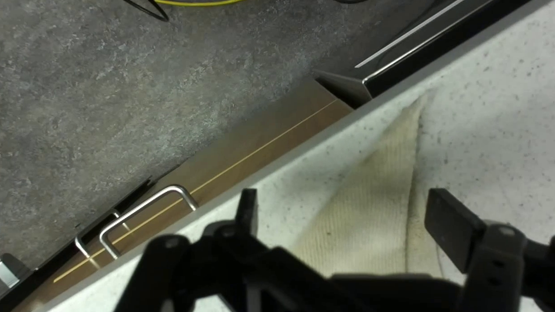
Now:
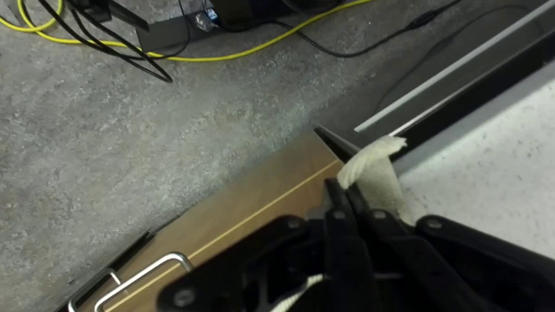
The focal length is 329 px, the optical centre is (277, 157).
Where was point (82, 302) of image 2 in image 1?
[89, 240]
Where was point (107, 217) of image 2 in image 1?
[109, 166]
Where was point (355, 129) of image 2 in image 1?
[356, 66]
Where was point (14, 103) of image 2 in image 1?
[7, 50]
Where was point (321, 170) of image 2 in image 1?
[320, 109]
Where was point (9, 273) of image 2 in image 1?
[16, 218]
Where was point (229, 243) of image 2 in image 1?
[227, 181]
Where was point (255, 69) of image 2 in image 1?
[255, 16]
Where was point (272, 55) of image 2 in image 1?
[273, 1]
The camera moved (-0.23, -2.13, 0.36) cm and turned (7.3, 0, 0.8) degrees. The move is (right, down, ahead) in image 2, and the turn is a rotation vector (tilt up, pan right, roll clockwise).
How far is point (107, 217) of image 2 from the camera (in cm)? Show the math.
Same point in image 1: (109, 166)
Lens distortion: small
With the camera's turn undone = (109, 166) rotated by (-7.3, 0, -0.8) degrees = (107, 211)
Disparity in y = 211 - 217 = -6 px, too small to triangulate
Depth by eye ~ 118.6 cm
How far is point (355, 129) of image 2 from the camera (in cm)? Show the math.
Same point in image 1: (356, 66)
Lens distortion: small
With the camera's turn undone = (356, 66) rotated by (-7.3, 0, -0.8) degrees = (353, 109)
Disparity in y = 109 - 129 = -20 px
Pixels from centre = 109 - 157 = -48 px
Depth = (focal length * move down - pixels from centre * move ahead) / disparity = (329 * (-2.13) - (-48) * 0.36) / (-20) = (-700.77 - (-17.28)) / (-20) = -683.49 / (-20) = 34.2 cm
